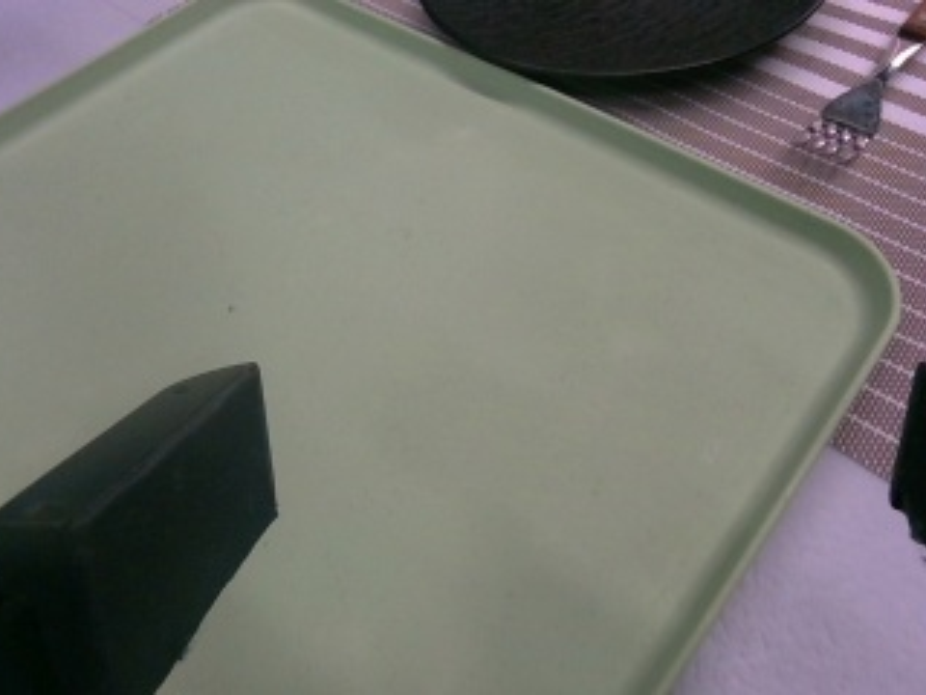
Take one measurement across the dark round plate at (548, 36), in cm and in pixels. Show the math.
Actual size ≈ 14.4 cm
Edge pixels: (455, 39), (776, 39)
Apparent size = 776 - 455 = 321 px
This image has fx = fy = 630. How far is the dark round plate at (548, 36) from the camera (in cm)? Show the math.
Depth = focal length · actual size / apparent size = 630 · 14.4 / 321 = 28.3 cm
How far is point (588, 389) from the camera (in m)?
0.21
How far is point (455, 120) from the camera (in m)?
0.28
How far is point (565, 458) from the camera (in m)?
0.20
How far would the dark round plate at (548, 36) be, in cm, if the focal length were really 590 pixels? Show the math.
Depth = focal length · actual size / apparent size = 590 · 14.4 / 321 = 26.5 cm
